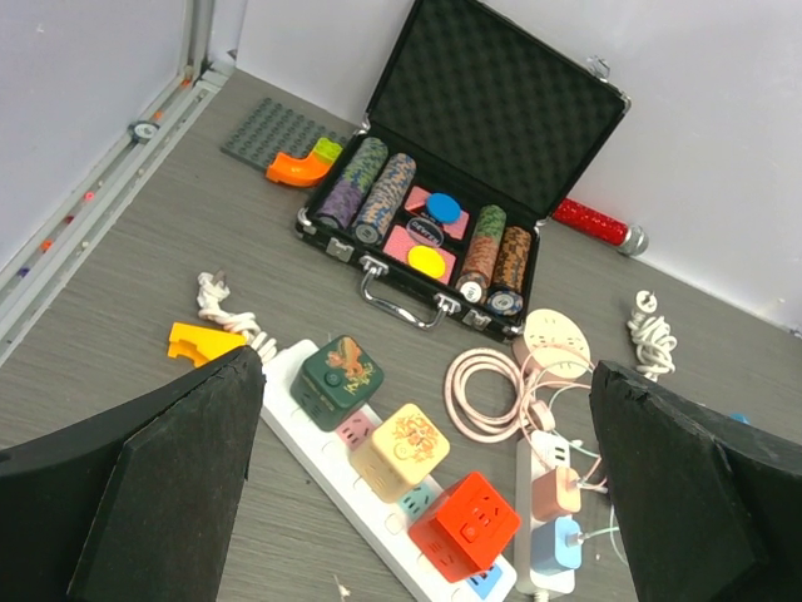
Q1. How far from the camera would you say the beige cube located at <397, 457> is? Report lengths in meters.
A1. 0.438 m

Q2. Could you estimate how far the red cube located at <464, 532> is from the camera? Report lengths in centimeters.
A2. 42.6 cm

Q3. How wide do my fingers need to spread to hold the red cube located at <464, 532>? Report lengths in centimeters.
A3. 8.0 cm

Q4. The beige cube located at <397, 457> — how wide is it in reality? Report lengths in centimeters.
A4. 7.6 cm

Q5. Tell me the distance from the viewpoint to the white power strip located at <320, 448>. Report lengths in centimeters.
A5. 47.9 cm

